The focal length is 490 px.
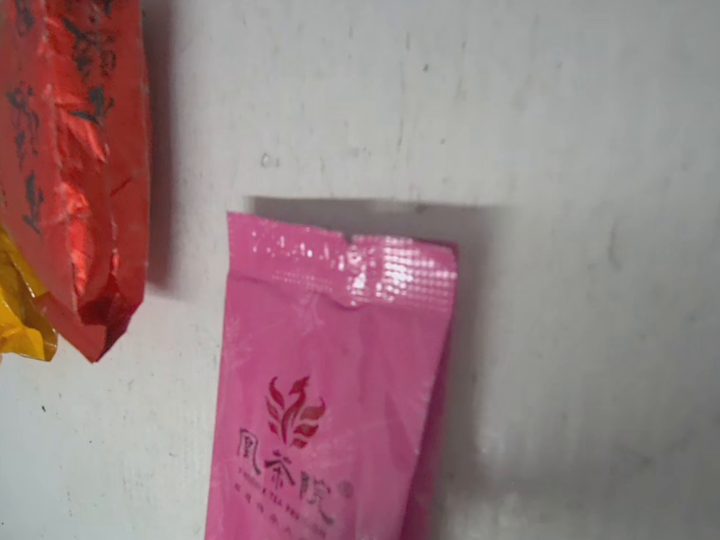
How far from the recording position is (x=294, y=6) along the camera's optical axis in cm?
9.7

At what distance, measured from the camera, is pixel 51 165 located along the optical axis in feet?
0.315

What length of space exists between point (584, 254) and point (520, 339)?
14 mm

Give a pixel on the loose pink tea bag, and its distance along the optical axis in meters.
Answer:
[323, 423], 0.086 meters

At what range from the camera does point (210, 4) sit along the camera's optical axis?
10.8 cm

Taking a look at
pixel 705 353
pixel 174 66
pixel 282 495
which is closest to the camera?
pixel 705 353

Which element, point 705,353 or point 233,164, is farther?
point 233,164

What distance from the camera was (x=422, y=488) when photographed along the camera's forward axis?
0.084m

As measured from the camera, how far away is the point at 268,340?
94 millimetres

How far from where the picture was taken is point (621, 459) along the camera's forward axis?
0.245 feet

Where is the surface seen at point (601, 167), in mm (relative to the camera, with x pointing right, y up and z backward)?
(30, 12, -74)

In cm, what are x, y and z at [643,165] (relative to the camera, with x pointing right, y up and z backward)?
(3.4, 1.2, -7.2)

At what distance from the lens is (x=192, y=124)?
113mm

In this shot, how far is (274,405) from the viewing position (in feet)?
0.302

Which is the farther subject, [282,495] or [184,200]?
[184,200]

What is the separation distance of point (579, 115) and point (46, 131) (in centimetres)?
9.6

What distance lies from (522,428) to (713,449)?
0.073ft

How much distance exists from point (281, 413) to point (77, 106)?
2.82 inches
